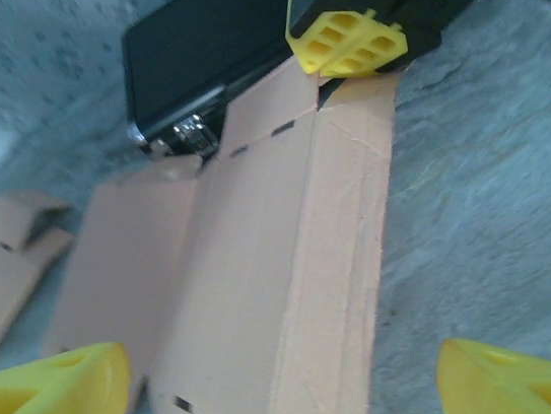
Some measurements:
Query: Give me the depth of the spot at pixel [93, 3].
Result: 55.4 centimetres.
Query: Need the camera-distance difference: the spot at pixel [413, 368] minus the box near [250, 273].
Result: 3.7 centimetres.
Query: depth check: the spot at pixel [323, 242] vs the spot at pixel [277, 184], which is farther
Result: The spot at pixel [277, 184].
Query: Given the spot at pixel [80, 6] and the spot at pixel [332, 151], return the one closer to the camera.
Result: The spot at pixel [332, 151].
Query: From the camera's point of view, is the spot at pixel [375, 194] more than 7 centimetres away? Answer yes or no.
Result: Yes.
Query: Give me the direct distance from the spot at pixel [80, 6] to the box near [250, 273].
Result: 54.4 centimetres.
